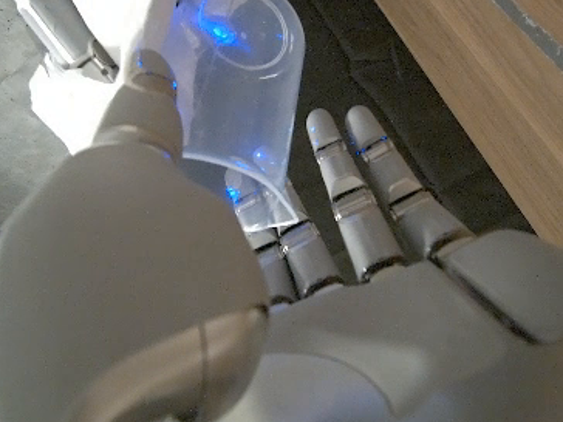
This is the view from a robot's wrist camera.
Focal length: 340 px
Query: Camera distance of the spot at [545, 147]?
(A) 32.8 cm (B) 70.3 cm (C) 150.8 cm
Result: A
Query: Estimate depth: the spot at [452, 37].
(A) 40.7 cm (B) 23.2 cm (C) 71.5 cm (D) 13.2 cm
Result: A
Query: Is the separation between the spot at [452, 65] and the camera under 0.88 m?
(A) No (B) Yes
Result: B
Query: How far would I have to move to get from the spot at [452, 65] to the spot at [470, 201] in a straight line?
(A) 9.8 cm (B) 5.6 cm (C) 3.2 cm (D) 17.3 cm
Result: D
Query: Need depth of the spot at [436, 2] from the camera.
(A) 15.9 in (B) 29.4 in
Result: A
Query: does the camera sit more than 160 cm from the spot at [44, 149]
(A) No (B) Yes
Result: A
